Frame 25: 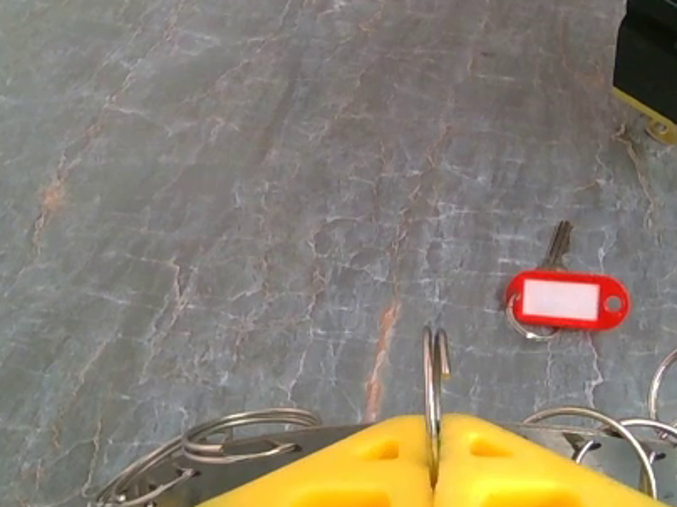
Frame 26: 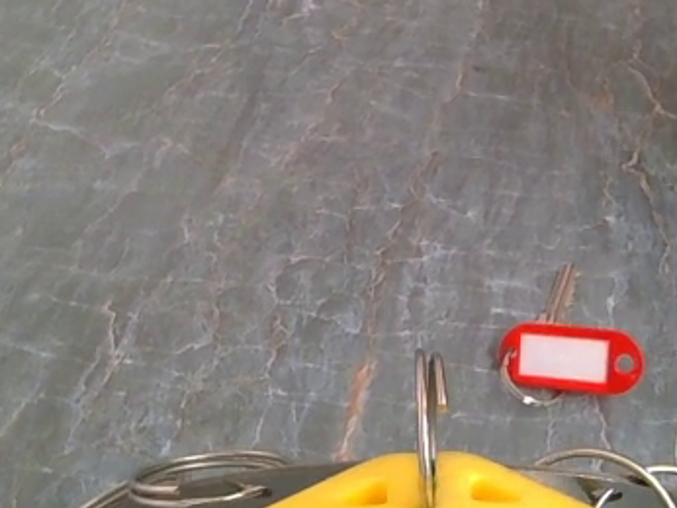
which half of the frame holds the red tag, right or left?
right
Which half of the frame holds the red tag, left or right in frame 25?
right
